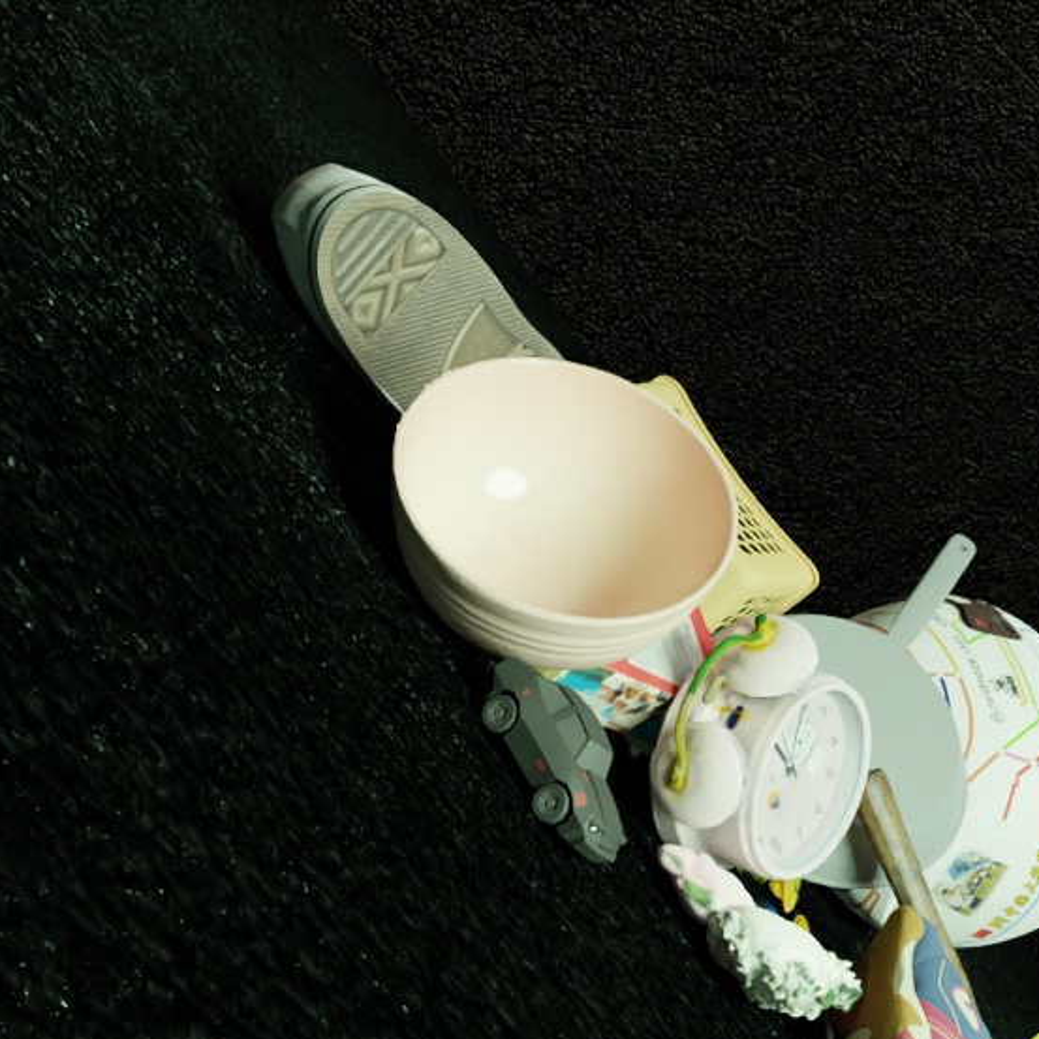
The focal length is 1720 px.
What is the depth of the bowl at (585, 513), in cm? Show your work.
Edges: (394, 511), (736, 511)
Actual size ~ 14.7 cm
Size in pixels = 736 - 394 = 342 px
Distance = focal length * actual size / size in pixels = 1720 * 14.7 / 342 = 73.9 cm
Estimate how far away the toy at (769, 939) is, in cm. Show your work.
Edges: (657, 855), (852, 1006)
Actual size ~ 11.3 cm
Size in pixels = sqrt((852 - 657)**2 + (1006 - 855)**2) = 247 px
Distance = focal length * actual size / size in pixels = 1720 * 11.3 / 247 = 78.7 cm
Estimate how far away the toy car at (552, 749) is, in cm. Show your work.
Edges: (504, 660), (614, 860)
Actual size ~ 9.1 cm
Size in pixels = sqrt((614 - 504)**2 + (860 - 660)**2) = 228 px
Distance = focal length * actual size / size in pixels = 1720 * 9.1 / 228 = 68.6 cm
